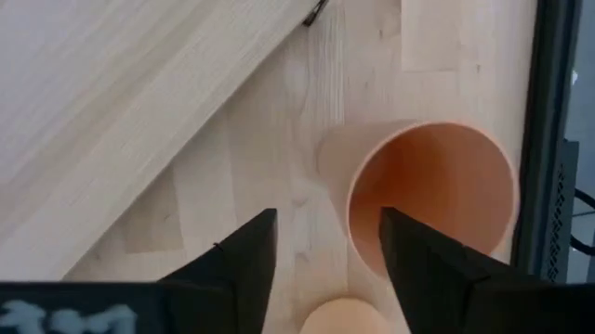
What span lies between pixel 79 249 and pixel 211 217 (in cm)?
9.0

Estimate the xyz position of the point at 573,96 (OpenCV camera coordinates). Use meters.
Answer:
(0.223, -0.059, 0.243)

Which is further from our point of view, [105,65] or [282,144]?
[282,144]

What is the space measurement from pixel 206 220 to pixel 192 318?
0.715ft

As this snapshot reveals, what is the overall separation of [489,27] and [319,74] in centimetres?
14.2

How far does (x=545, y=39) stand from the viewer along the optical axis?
23.5cm

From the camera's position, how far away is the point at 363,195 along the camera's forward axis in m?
0.25

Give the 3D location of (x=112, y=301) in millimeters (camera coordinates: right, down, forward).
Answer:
(-22, 16, 35)

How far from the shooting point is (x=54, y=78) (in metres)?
0.18

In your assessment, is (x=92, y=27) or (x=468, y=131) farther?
(x=92, y=27)

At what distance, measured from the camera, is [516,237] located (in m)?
0.27

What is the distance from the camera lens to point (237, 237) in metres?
0.08

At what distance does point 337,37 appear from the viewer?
23.0 cm

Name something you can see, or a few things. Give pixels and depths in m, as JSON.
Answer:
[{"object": "small orange cup", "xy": [429, 193], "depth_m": 0.178}]

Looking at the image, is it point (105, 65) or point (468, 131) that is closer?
point (468, 131)

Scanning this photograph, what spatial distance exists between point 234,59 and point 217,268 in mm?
154

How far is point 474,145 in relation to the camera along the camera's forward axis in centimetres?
13.1

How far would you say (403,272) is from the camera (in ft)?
0.28
